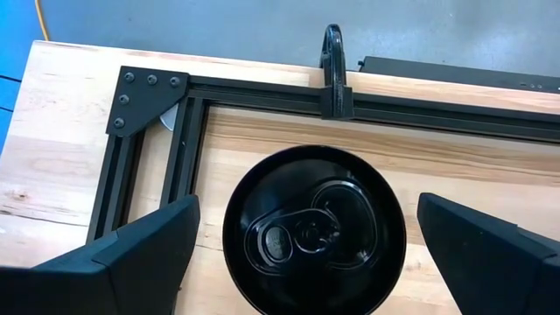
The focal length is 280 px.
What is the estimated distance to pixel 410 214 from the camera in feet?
0.738

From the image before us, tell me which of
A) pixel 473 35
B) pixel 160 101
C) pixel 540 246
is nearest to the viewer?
pixel 540 246

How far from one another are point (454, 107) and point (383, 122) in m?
0.056

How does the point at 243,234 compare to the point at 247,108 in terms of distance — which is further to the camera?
the point at 247,108

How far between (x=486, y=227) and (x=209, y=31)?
1317 mm

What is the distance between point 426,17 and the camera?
117.1 cm

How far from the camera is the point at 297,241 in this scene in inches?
3.26

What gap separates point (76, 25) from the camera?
4.087ft

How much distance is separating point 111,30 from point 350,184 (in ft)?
4.912

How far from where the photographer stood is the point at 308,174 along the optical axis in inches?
3.45

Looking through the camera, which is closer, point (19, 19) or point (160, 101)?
point (160, 101)

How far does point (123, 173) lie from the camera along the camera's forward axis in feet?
0.727

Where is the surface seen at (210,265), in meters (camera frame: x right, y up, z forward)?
(-0.057, -0.084, 0.224)

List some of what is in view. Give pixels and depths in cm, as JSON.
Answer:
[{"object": "can", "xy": [314, 231], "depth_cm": 8.3}]

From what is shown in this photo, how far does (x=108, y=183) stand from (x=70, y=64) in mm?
116

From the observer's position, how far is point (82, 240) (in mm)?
221

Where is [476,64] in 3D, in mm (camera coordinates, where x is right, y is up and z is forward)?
(783, 384, 1128)

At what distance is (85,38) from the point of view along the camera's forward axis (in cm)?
123.5
